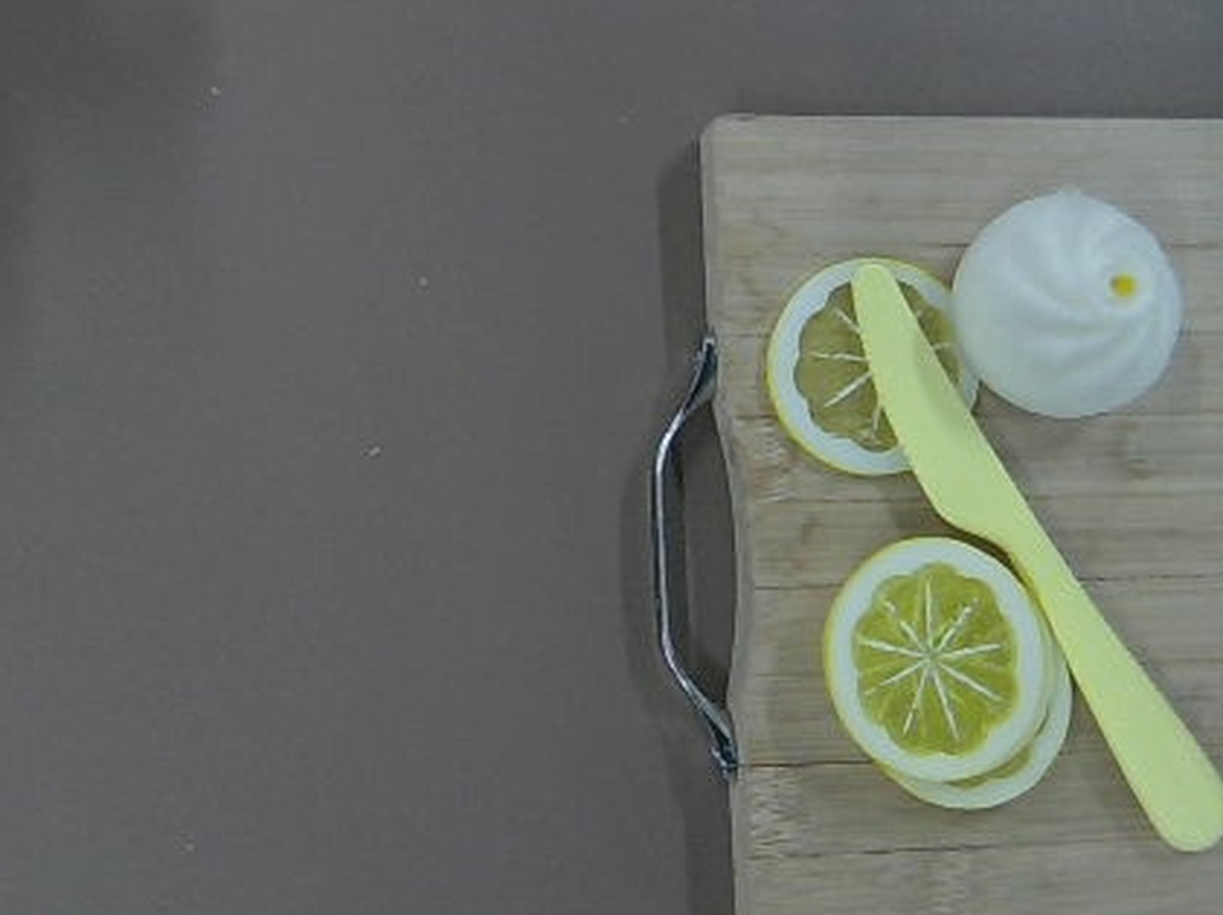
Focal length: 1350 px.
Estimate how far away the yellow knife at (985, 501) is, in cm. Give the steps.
Real size ≈ 16.8 cm
Edges: (854, 301), (1210, 845)
Size in the image = √((1210 - 854)² + (845 - 301)²) = 650 px
Depth = focal length · real size / size in the image = 1350 · 16.8 / 650 = 34.9 cm
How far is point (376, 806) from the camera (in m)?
0.346
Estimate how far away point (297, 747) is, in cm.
34.6
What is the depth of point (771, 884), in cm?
34.1
